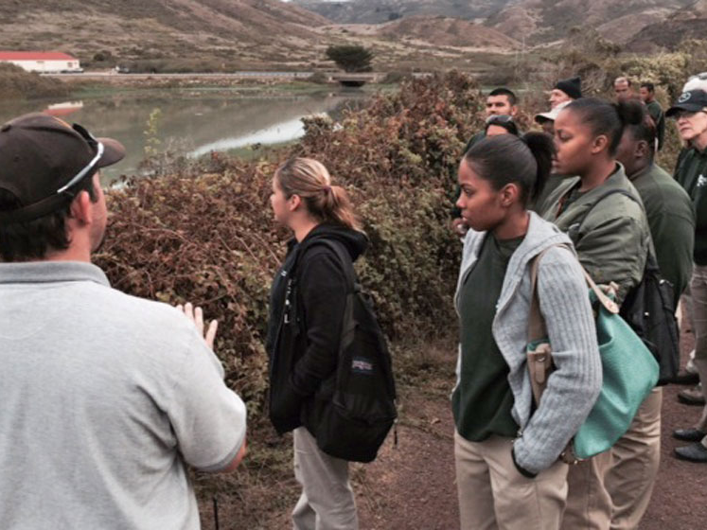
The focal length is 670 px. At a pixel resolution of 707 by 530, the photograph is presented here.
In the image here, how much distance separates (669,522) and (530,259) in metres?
2.31

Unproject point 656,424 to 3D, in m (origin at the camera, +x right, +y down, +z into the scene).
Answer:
(1.36, 0.71, 2.96)

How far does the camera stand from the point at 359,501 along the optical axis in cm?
376

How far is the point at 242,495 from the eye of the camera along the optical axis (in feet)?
11.8

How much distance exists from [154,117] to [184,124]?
17134 millimetres

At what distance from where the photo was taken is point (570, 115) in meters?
2.66

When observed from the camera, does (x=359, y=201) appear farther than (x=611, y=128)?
Yes

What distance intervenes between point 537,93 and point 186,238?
44.8ft

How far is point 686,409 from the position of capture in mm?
4763

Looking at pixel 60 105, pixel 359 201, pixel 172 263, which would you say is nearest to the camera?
pixel 172 263

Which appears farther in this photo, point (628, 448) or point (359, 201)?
point (359, 201)

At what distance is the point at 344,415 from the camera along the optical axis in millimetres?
2542

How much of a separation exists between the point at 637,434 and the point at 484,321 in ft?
4.18

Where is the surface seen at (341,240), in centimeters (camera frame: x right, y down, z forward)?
(-5, -10, 272)

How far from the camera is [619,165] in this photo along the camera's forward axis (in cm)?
272

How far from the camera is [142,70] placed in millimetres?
62840

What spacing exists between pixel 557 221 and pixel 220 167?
4169 mm

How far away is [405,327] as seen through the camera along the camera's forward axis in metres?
5.64

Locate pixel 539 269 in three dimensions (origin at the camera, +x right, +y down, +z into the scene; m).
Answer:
(0.56, 0.01, 2.01)

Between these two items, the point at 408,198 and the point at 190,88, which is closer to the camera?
the point at 408,198

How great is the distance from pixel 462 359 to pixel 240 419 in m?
1.08

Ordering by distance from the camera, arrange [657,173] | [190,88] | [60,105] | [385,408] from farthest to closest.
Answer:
[190,88] → [60,105] → [657,173] → [385,408]

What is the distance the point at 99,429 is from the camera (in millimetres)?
1276
